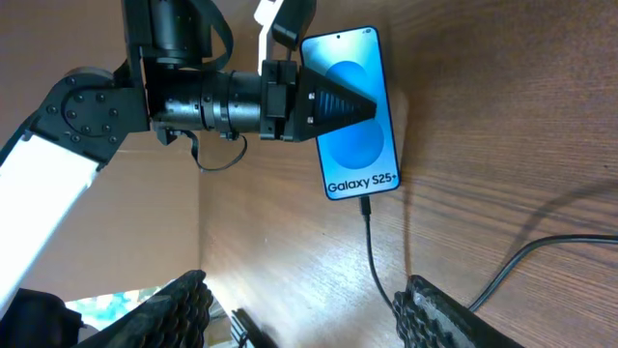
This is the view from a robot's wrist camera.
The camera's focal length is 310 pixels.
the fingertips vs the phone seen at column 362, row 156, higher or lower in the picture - Lower.
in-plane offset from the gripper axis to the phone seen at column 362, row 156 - Right by 2.1 in; down by 1.6 in.
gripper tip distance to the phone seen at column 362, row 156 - 8.9 in.
